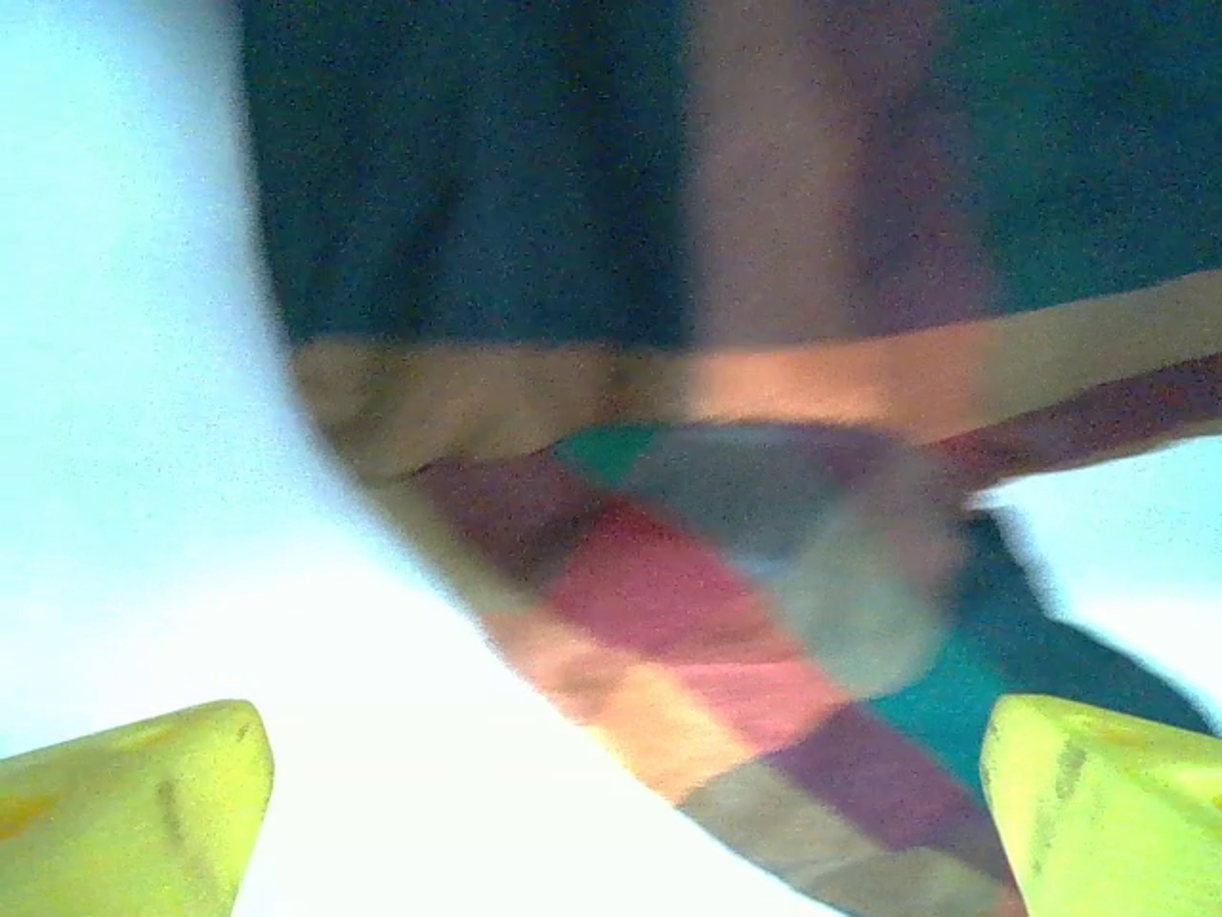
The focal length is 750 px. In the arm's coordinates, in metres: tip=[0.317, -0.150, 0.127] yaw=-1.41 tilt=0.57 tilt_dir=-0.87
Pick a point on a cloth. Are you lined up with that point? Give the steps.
Cloth: at (816, 268)
Going straight down, the gripper lands at: (421, 545)
Gap right in the picture ~ 0.108 m
Gap up in the picture ~ 0.067 m
Picture right, in the arm's axes = (cos(yaw), sin(yaw)) = (cos(-1.41), sin(-1.41)) = (0.160, -0.987)
Picture up, in the arm's axes = (-sin(yaw), cos(yaw)) = (0.987, 0.160)
Move = gap right * picture right + gap up * picture up = 0.108 * (0.160, -0.987) + 0.067 * (0.987, 0.160) = (0.083, -0.096) m
Target = tip + move = (0.317, -0.150) + (0.083, -0.096) = (0.400, -0.246) m
Length of the move = sqrt(0.083**2 + (-0.096)**2) = 0.127 m
Lined up (within 0.02 m)? 0.127 >= 0.02, so no
